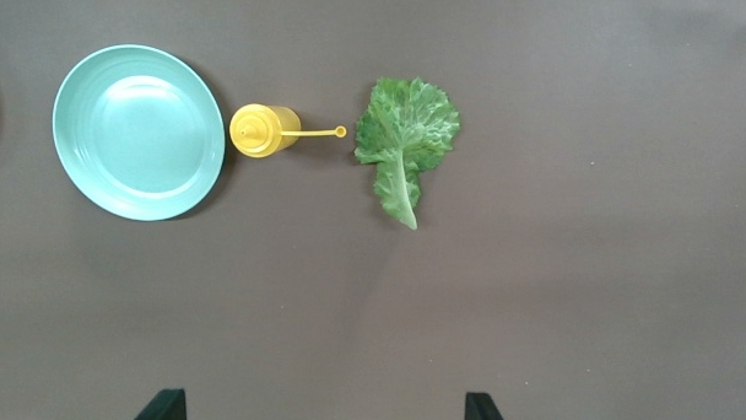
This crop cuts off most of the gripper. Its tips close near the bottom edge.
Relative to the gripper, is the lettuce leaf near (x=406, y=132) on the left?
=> No
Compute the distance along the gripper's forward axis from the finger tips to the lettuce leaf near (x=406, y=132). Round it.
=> 40 cm forward.
